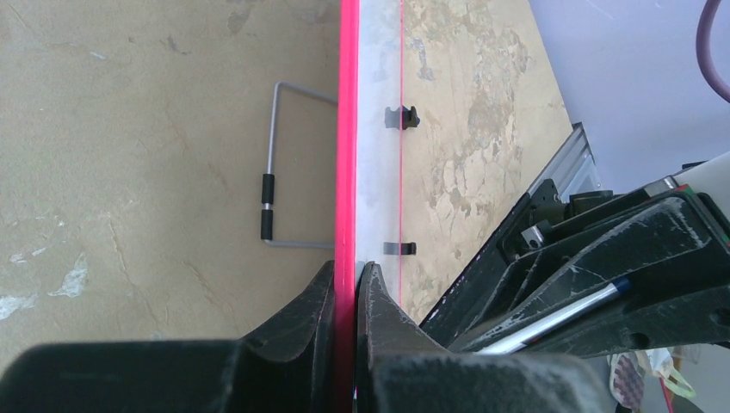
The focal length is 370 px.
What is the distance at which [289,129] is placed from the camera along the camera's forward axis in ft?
1.20

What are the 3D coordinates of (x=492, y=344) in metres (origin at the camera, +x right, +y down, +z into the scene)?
(0.062, 0.068, 0.186)

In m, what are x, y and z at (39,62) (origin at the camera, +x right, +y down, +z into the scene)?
(-0.228, -0.101, 0.252)

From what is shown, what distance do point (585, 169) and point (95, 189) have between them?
33.15 inches

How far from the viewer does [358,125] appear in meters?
0.12

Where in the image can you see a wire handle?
(268, 189)

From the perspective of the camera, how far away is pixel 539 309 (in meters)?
0.18

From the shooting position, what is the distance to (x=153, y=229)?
28.6 centimetres

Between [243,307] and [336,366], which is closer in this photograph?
[336,366]

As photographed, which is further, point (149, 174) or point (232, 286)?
point (232, 286)

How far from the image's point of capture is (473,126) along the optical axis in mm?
553

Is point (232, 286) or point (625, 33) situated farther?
point (625, 33)

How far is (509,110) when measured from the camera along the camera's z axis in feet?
2.03

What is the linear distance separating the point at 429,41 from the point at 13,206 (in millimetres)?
474

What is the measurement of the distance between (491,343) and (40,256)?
0.950ft

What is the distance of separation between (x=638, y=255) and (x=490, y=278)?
1.304ft

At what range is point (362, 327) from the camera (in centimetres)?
9.4

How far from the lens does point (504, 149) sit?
600 millimetres
